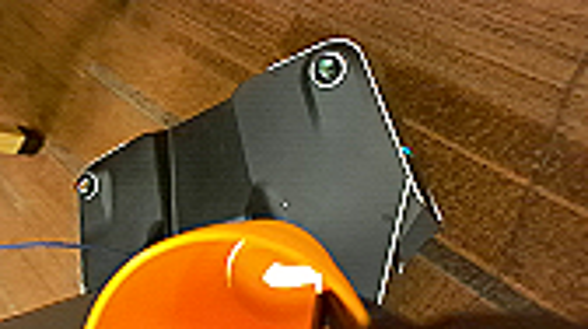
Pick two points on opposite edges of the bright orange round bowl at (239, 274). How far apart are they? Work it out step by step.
Real size ≈ 7.7 cm
Opposite edges: (117, 274), (341, 274)
Apparent size = 341 - 117 = 224 px
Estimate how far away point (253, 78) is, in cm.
54.6
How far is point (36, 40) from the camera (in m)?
1.18
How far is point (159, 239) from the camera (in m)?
0.58
